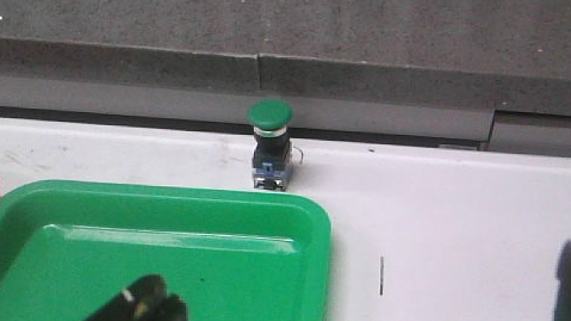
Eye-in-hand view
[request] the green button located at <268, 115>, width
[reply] Approx. 3.8 cm
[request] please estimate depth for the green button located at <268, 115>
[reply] Approx. 49.4 cm
